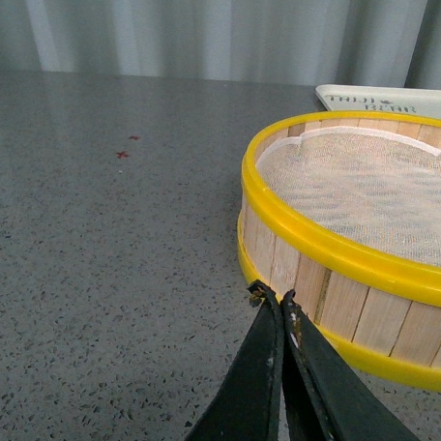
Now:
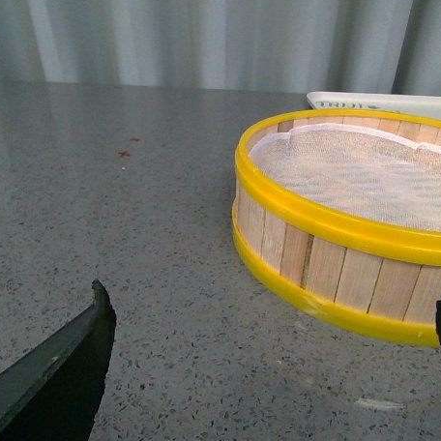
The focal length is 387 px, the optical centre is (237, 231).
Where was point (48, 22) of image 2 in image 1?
[44, 8]
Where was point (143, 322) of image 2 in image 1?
[138, 361]
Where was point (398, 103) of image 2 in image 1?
[414, 98]
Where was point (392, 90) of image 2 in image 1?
[405, 81]
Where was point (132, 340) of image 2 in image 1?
[126, 384]
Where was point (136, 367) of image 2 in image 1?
[129, 419]
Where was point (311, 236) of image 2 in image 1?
[329, 270]
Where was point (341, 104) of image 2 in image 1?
[352, 99]
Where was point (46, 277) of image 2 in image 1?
[32, 302]
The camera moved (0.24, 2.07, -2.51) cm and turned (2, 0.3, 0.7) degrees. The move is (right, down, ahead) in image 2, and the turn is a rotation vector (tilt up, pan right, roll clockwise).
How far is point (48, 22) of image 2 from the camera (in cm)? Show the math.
In image 1: (44, 8)
Lens distortion: small
With the camera's turn undone = (44, 8) rotated by (-2, -0.3, -0.7) degrees = (43, 27)
Parallax in x = 43 - 48 = -5 px, too small to triangulate
Estimated depth ≈ 64.7 cm
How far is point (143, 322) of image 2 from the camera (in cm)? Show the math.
In image 1: (138, 361)
Lens distortion: small
With the camera's turn undone = (138, 361) rotated by (-2, -0.3, -0.7) degrees = (136, 378)
Parallax in y = 378 - 322 = 56 px
Pixels from centre = 378 - 231 = 147 px
Depth = (focal length × move down - pixels from centre × move ahead) / parallax = (387 × 2.07 - 147 × (-2.51)) / 56 = (801.09 - (-368.97)) / 56 = 1170.06 / 56 = 20.9 cm
